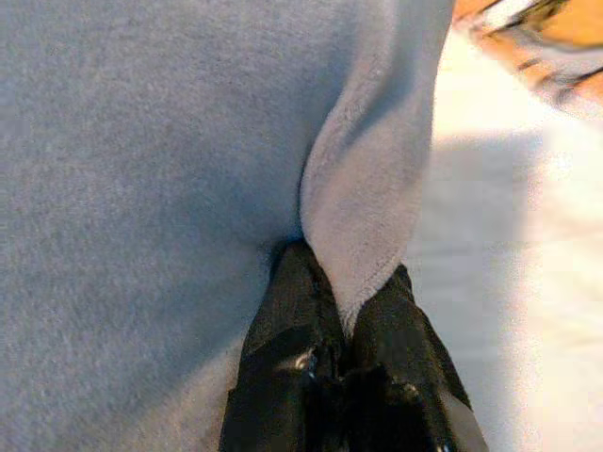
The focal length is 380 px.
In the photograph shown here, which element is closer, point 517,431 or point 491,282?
point 517,431

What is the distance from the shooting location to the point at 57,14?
0.06m

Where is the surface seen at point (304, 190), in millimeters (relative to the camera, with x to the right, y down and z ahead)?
(1, -7, 83)

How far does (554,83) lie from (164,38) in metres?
0.33

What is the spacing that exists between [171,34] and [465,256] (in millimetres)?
211

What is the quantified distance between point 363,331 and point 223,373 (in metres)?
0.03

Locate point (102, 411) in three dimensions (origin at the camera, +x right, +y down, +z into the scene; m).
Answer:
(-0.034, 0.032, 0.065)

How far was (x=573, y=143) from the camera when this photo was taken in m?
0.25

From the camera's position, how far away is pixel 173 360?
7.2 centimetres

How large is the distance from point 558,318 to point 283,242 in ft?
0.56

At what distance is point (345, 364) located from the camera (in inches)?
2.54

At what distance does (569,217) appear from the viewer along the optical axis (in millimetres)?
221

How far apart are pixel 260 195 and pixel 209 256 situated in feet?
0.05

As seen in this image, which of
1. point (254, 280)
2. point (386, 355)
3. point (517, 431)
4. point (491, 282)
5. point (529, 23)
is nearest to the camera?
point (386, 355)

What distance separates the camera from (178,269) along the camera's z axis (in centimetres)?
7.1

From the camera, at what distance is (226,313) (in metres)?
0.08

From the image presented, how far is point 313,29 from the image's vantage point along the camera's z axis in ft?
0.24

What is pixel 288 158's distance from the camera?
80mm

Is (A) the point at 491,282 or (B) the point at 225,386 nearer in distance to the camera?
(B) the point at 225,386

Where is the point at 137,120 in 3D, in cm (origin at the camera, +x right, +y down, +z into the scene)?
(-2.8, -1.7, 6.4)

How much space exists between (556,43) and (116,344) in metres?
0.40

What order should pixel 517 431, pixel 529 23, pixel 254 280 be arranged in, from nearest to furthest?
pixel 254 280
pixel 517 431
pixel 529 23

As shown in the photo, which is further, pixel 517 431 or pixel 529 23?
pixel 529 23
